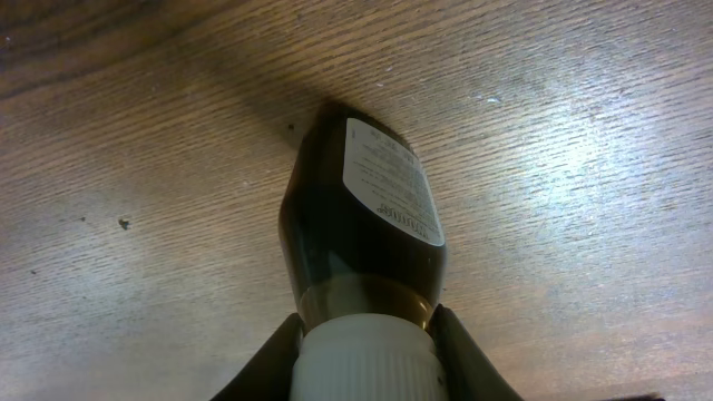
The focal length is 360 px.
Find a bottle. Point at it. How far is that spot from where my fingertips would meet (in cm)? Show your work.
Where the fingertips would meet: pixel (352, 332), depth ≈ 9.5 cm
Bottle: pixel (362, 238), depth ≈ 8.9 cm
Forward = object depth − fingertip depth = 8.9 − 9.5 = -0.6 cm
Right of the fingertips ≈ 0.2 cm
Down from the fingertips ≈ -2.5 cm
Straight-line distance = √(forward² + right² + down²) = √((-0.6)² + 0.2² + (-2.5)²) = 2.6 cm
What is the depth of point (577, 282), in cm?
19.1
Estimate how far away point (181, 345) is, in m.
0.233
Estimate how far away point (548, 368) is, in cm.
23.7
